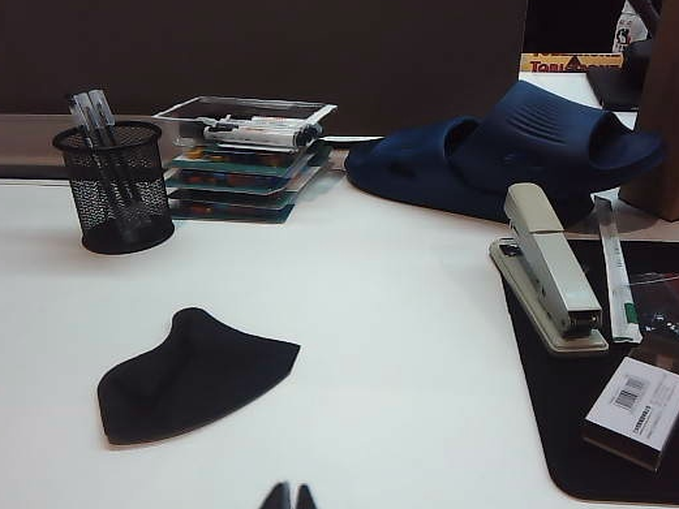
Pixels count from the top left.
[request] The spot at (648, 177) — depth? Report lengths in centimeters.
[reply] 58.2 centimeters
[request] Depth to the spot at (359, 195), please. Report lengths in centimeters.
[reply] 65.0 centimeters
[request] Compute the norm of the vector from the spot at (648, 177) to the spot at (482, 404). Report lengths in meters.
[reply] 0.358 meters
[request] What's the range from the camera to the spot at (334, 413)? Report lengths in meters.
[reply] 0.347 meters
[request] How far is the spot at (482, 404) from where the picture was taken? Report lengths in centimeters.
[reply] 35.0 centimeters
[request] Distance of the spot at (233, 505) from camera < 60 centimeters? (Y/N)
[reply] Y
